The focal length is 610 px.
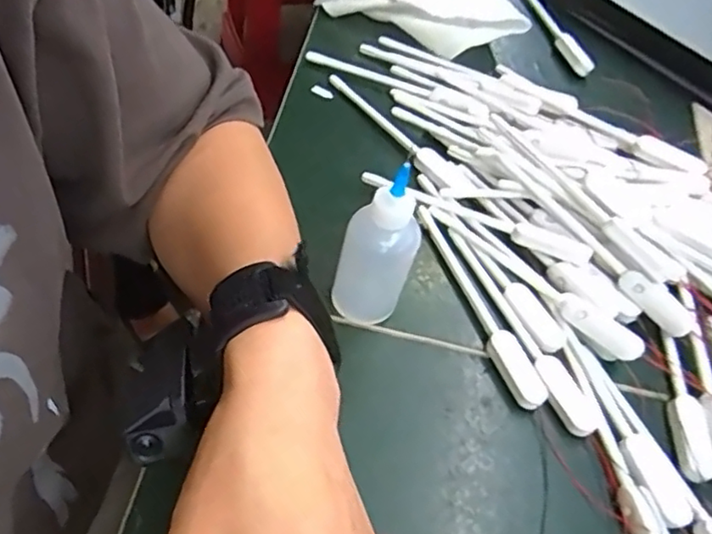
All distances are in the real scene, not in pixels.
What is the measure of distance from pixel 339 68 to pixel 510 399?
0.284 metres

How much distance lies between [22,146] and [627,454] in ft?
1.042

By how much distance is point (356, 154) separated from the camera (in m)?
0.459

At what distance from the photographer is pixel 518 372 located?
1.140ft

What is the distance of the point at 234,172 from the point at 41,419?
155 mm

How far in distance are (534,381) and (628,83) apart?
0.929 ft

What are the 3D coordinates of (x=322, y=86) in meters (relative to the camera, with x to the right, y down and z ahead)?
(-0.029, -0.136, 0.479)

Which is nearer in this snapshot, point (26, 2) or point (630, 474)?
point (26, 2)

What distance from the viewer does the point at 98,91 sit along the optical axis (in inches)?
10.04

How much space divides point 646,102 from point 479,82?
0.126 metres

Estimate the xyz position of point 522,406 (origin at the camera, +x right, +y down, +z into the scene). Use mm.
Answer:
(85, 75, 340)

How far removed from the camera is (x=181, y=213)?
30.1cm

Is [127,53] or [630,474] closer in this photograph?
[127,53]

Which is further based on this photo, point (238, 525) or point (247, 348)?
point (247, 348)

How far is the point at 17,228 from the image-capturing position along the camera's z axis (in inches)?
9.27

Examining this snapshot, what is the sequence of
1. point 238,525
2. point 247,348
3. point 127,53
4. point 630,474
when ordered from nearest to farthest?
1. point 238,525
2. point 247,348
3. point 127,53
4. point 630,474

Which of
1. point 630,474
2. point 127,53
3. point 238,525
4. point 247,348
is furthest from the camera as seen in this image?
point 630,474

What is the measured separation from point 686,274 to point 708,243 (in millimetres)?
24

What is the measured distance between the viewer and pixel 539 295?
379mm

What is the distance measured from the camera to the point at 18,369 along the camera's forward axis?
243 millimetres

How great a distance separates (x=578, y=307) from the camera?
36.5cm

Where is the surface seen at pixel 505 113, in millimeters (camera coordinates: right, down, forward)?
(99, -105, 462)

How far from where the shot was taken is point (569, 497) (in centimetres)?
31.9
